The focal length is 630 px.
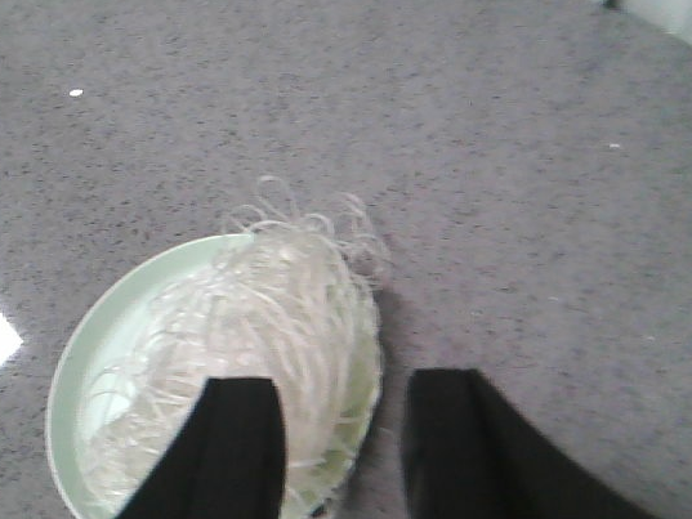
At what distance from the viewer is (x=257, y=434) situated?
90 mm

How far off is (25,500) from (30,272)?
0.147 metres

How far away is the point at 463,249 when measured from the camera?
1.263 ft

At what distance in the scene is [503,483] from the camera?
0.269 ft

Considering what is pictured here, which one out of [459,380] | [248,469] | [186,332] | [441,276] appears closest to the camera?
[248,469]

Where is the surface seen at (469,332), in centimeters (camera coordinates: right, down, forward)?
(6.9, 4.1, 35.9)

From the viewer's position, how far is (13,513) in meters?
0.346

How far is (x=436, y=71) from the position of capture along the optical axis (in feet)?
1.499

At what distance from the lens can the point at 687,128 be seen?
1.329ft

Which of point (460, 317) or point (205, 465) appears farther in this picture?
point (460, 317)

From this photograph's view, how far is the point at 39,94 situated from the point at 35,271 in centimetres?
16.7

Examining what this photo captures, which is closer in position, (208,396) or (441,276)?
(208,396)

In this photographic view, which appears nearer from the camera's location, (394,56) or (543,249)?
(543,249)

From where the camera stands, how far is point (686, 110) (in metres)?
0.411

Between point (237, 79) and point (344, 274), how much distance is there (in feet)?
0.670

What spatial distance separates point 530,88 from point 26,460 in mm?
391

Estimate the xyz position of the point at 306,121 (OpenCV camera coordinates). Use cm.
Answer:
(-2.9, -9.9, 45.1)

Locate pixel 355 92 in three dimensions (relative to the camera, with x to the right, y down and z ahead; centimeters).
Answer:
(0.6, -12.1, 45.8)

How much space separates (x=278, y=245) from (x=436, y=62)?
191 millimetres

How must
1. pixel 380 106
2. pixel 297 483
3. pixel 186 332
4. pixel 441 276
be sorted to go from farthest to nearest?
pixel 380 106
pixel 441 276
pixel 186 332
pixel 297 483

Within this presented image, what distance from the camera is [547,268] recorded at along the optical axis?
37.2cm

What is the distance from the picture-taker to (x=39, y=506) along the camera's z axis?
346 mm

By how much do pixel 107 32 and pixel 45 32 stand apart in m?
0.059
